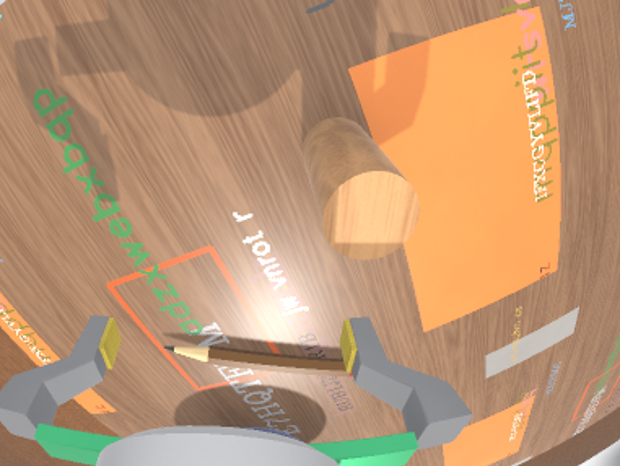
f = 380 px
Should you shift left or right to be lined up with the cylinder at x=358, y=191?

right

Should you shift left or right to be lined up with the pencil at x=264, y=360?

right

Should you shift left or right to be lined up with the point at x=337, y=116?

right

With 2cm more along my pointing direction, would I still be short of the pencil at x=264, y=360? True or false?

true

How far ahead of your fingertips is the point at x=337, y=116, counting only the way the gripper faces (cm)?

3.9

